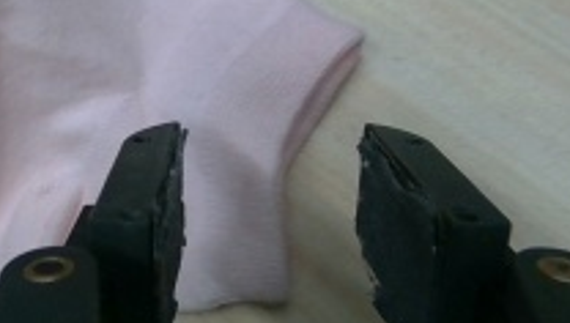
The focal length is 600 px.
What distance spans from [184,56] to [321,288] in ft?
0.18

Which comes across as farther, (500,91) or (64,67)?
(500,91)

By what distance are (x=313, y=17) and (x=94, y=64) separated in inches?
2.00

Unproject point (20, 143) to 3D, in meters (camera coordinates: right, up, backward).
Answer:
(-0.053, 0.004, -0.115)

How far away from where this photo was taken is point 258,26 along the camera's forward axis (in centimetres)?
13.4

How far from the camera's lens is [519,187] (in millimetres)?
128

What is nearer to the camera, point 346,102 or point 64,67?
point 64,67

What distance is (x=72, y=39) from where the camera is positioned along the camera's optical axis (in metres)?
0.11

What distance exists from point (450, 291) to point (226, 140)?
0.182 ft

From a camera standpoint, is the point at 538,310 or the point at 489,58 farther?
the point at 489,58

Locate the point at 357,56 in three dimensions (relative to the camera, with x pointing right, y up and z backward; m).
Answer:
(0.016, 0.024, -0.135)

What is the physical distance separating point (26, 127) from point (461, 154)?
0.09m

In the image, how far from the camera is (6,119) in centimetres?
11.2

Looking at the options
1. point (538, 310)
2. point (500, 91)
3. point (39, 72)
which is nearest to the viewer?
point (538, 310)

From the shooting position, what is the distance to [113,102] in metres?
0.12

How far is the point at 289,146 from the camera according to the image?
130mm

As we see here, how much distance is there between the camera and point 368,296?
124 millimetres

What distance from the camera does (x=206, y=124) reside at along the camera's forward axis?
0.380 feet

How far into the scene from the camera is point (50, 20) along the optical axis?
0.11 metres

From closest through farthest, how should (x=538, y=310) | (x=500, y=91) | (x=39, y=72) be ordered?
(x=538, y=310) < (x=39, y=72) < (x=500, y=91)

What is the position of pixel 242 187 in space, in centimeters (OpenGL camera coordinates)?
(-0.9, -0.5, -11.8)
